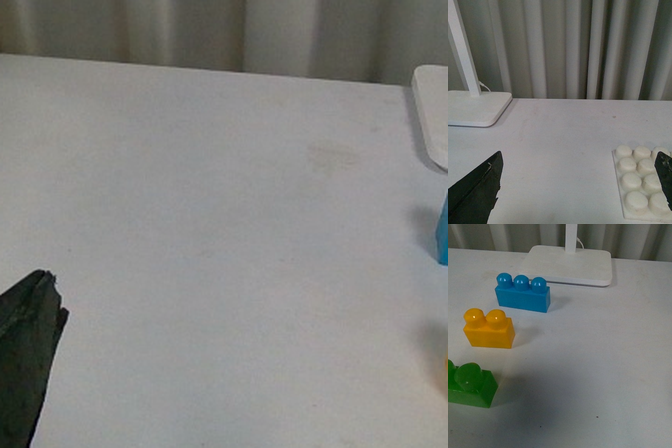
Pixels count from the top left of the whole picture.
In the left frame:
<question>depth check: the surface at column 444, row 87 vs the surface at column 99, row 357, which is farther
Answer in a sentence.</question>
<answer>Given the surface at column 444, row 87 and the surface at column 99, row 357, the farther one from the lens is the surface at column 444, row 87.</answer>
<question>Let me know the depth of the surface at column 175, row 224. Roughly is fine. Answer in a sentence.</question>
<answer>Looking through the camera, the surface at column 175, row 224 is about 0.39 meters away.</answer>
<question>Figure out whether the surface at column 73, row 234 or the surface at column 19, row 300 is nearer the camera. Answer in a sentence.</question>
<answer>Weighing the surface at column 19, row 300 against the surface at column 73, row 234 for camera distance, the nearer is the surface at column 19, row 300.</answer>
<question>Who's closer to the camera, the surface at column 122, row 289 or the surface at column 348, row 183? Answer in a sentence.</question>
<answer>When the surface at column 122, row 289 and the surface at column 348, row 183 are compared by distance to the camera, the closer is the surface at column 122, row 289.</answer>
